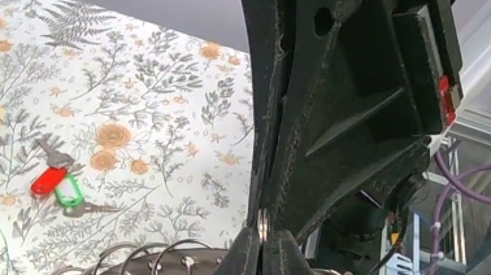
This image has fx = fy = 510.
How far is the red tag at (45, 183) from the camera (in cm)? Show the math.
Physical size: about 3.8 cm
Opposite edges: (35, 194), (61, 169)
Size in the image = sqrt((61 - 35)^2 + (194 - 169)^2) = 36 px
Distance from the camera = focal length * physical size / size in the image = 510 * 3.8 / 36 = 53.8 cm
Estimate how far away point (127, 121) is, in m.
0.61
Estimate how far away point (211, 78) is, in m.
0.70
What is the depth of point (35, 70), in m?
0.63
